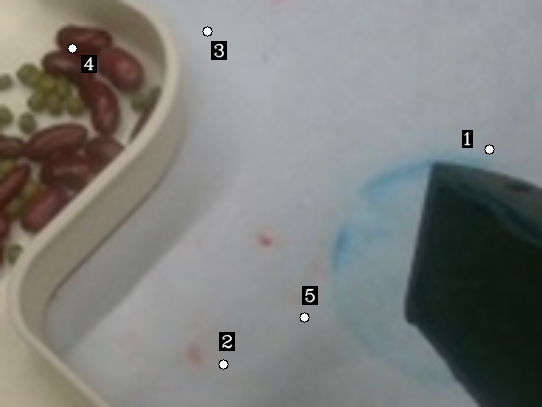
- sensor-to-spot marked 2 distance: 5.7 inches.
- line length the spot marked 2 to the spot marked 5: 0.7 inches.
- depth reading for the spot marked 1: 6.5 inches.
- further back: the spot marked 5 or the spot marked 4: The spot marked 4.
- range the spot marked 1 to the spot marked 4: 4.1 inches.
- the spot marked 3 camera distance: 7.7 inches.
